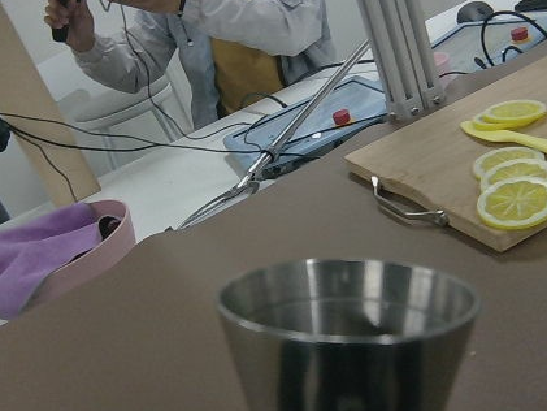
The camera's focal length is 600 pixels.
Is the distance from the camera to the point at 303,336 smaller than the distance from the camera to the point at 537,258?
Answer:
Yes.
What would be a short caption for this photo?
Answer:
Metal cup and sliced lemons on a table
Camera distance of the point at 203,12? Reply in plain English.
Answer:
The camera is 1222 millimetres from the point at 203,12.
Where along the depth axis is the point at 230,308, counting from the camera? Reply in plain English.
Answer:
It's 146 millimetres away.
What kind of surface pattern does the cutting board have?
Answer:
Light wood grain
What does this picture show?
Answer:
A shiny metal cup stands on a brown surface near a wooden board with lemon slices, while a person works among cables and equipment in the background.
Less than 300 millimetres from the camera: is that where the point at 347,364 is?
Answer:
Yes.
